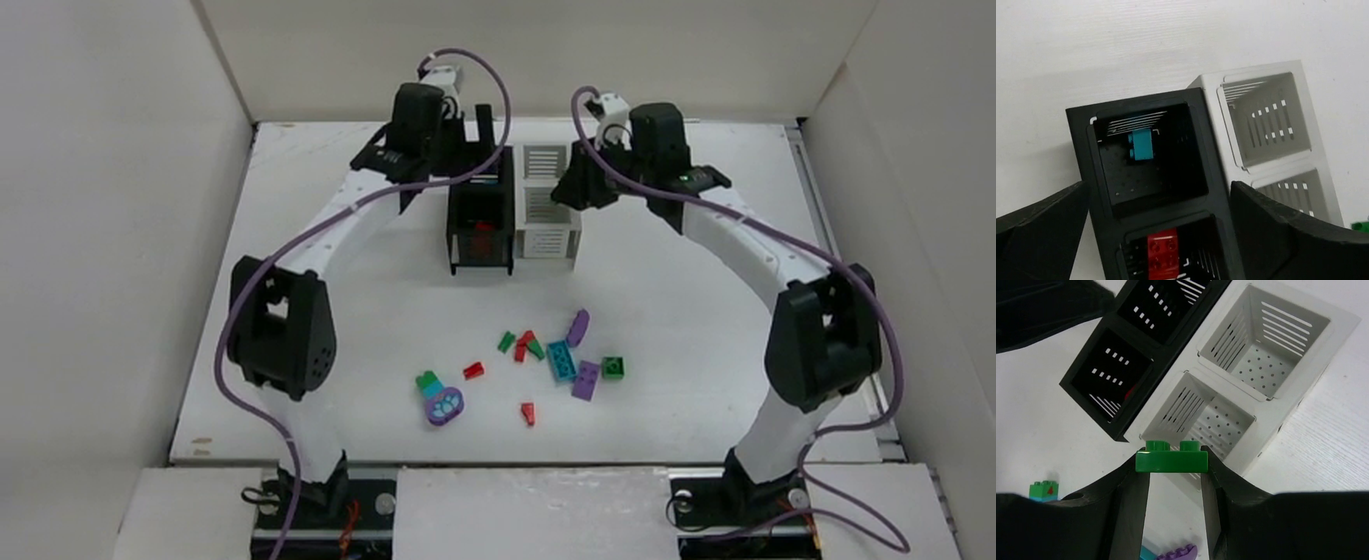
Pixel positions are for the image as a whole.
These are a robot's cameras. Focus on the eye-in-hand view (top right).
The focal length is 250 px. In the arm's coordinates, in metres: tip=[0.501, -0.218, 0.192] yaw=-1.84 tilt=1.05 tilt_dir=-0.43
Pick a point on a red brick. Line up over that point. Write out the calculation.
Red brick: pixel (1163, 255)
Where the gripper would land: (1129, 190)
Gap right in the picture ≈ 0.030 m
Gap up in the picture ≈ -0.064 m
Picture right, in the arm's axes = (cos(yaw), sin(yaw)) = (cos(-1.84), sin(-1.84)) = (-0.266, -0.964)
Picture up, in the arm's axes = (-sin(yaw), cos(yaw)) = (0.964, -0.266)
Move = gap right · picture right + gap up · picture up = 0.030 · (-0.266, -0.964) + (-0.064) · (0.964, -0.266) = (-0.070, -0.012) m
New position = tip + move = (0.501, -0.218) + (-0.070, -0.012) = (0.431, -0.230) m
Distance to move = √((-0.070)² + (-0.012)²) = 0.071 m
Already lined up (within 0.02 m)? 0.071 ≥ 0.02, so no
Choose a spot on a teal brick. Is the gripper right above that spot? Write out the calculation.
Teal brick: pixel (1141, 144)
Where the gripper would land: (1129, 190)
Gap right in the picture ≈ 0.008 m
Gap up in the picture ≈ 0.047 m
Picture right, in the arm's axes = (cos(yaw), sin(yaw)) = (cos(-1.84), sin(-1.84)) = (-0.266, -0.964)
Picture up, in the arm's axes = (-sin(yaw), cos(yaw)) = (0.964, -0.266)
Move = gap right · picture right + gap up · picture up = 0.008 · (-0.266, -0.964) + 0.047 · (0.964, -0.266) = (0.043, -0.020) m
New position = tip + move = (0.501, -0.218) + (0.043, -0.020) = (0.544, -0.238) m
Distance to move = √(0.043² + (-0.020)²) = 0.047 m
Lined up (within 0.02 m)? 0.047 ≥ 0.02, so no
